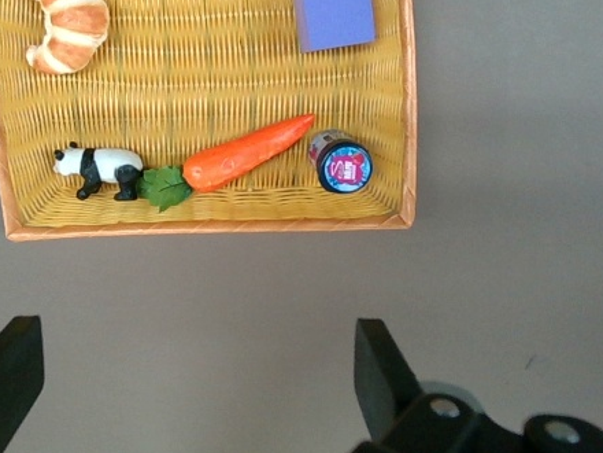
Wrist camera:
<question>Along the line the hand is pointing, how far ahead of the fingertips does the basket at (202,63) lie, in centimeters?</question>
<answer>39.3 centimeters more.</answer>
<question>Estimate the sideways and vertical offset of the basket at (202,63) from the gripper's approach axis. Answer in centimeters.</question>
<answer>The in-plane displacement from the gripper axis to the basket at (202,63) amounts to 2.1 centimeters left and 11.5 centimeters up.</answer>
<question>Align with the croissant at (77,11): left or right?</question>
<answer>Pretty sure it's left.</answer>
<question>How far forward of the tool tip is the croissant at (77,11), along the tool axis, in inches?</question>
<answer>About 13.5 inches.</answer>
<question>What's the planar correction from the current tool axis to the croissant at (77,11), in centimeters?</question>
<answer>It's 13.4 centimeters left and 16.0 centimeters up in the gripper's frame.</answer>
